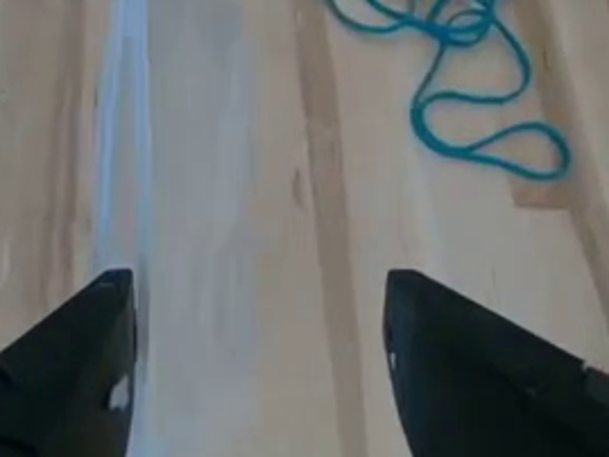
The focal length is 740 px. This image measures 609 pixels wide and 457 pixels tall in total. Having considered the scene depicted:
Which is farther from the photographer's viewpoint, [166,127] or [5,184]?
[166,127]

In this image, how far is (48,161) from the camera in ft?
0.898

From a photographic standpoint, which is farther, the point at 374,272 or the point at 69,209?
the point at 374,272

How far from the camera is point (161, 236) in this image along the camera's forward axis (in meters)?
0.276

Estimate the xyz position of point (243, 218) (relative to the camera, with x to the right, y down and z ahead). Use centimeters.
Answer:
(-2.5, -0.4, 28.8)

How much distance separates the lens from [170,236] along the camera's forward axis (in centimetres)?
27.7

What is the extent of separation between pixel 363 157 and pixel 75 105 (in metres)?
0.121

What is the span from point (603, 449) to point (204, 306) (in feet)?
0.708

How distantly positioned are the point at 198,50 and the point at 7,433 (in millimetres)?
267

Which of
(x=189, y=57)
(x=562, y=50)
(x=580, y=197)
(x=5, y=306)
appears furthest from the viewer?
(x=562, y=50)

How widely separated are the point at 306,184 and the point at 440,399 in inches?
8.36

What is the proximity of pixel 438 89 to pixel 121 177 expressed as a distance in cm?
14.7

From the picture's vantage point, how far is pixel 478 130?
33.2 centimetres

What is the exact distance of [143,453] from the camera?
0.250 metres

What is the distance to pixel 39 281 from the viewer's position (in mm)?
258

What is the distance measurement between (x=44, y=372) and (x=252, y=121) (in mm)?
241

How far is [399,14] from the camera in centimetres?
34.0

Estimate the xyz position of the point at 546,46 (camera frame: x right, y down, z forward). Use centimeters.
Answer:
(11.3, -8.6, 35.8)

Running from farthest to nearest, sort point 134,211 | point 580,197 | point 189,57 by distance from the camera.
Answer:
1. point 580,197
2. point 189,57
3. point 134,211

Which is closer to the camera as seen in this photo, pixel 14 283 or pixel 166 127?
pixel 14 283

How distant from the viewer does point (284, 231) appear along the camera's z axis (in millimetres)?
291

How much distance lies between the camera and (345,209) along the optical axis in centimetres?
30.2

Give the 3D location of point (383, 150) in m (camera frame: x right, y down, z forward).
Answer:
(0.032, -0.033, 0.316)
